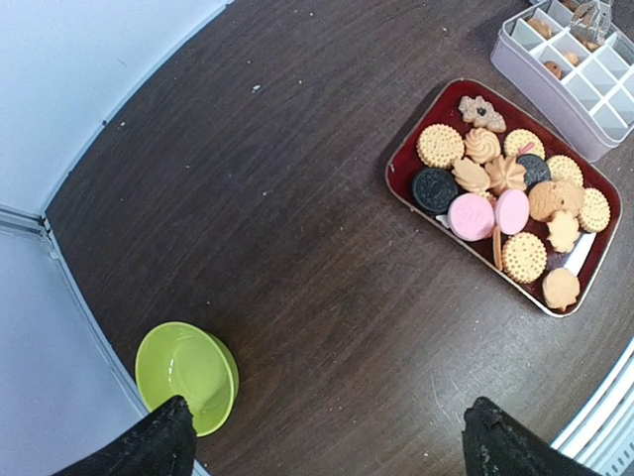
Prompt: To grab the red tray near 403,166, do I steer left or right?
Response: Right

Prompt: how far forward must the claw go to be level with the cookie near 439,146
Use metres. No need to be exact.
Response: 0.26m

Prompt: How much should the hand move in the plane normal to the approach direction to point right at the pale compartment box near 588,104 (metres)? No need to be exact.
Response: 0.29m right, 0.12m up

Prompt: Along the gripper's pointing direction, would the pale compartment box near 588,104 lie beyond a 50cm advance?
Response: No

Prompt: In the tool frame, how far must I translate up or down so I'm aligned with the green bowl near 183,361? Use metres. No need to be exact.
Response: 0.15m down

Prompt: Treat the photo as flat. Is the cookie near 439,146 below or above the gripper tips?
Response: Above

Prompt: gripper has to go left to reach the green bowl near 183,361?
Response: Yes

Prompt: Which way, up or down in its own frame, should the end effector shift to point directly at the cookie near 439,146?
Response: Up

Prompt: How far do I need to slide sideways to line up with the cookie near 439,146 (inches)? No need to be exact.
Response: 4in right

